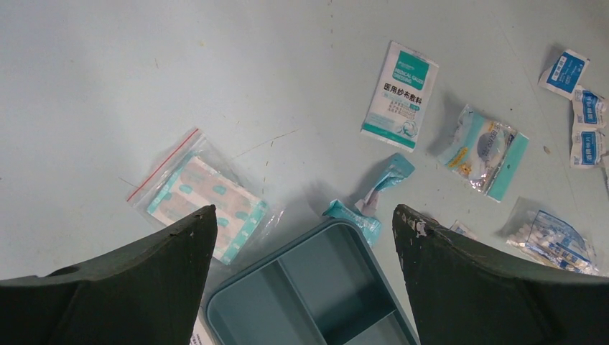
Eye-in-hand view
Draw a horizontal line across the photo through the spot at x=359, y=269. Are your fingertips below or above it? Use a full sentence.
In the photo, the fingertips are above the spot at x=359, y=269.

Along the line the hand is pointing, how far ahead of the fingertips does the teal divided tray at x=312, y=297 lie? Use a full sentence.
Depth-wise, along the approach, the teal divided tray at x=312, y=297 lies in front of the fingers by 20 millimetres.

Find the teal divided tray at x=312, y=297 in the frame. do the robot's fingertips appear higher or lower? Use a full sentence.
The robot's fingertips are higher in the frame.

